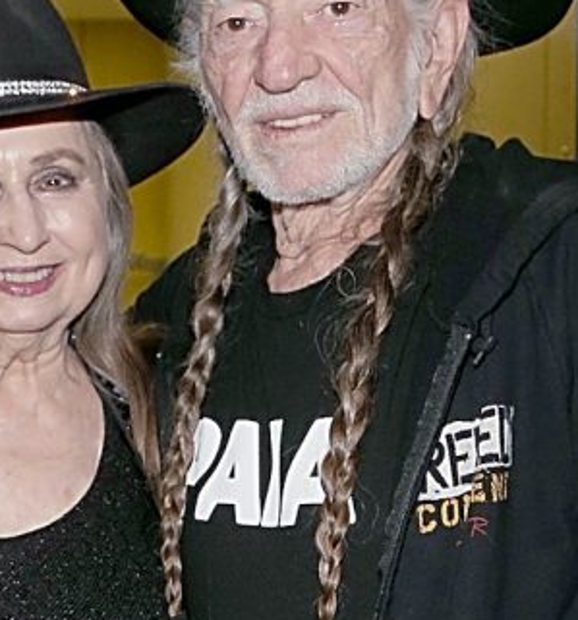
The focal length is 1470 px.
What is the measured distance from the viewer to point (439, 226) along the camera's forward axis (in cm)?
162

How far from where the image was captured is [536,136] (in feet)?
11.5

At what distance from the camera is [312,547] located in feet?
5.23

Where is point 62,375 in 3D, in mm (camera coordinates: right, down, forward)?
(-297, 86, 1924)

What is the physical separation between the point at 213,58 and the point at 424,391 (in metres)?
0.47

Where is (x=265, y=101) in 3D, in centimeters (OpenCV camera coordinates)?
(-3, -23, 165)

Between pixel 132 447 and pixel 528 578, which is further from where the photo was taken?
pixel 132 447

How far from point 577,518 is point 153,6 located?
86 centimetres

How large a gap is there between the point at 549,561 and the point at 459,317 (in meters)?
0.27

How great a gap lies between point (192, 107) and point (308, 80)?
42 centimetres

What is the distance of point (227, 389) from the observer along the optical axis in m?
1.73

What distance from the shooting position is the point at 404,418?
61.5 inches

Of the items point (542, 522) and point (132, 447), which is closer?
point (542, 522)

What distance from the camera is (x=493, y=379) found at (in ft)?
4.96

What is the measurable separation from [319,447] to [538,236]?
13.0 inches

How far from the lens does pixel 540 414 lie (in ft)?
4.96

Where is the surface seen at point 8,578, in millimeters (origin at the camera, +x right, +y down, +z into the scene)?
(-331, 317, 1720)

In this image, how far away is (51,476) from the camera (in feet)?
5.94

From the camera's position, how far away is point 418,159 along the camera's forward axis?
1694 millimetres

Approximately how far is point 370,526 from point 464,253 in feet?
1.00
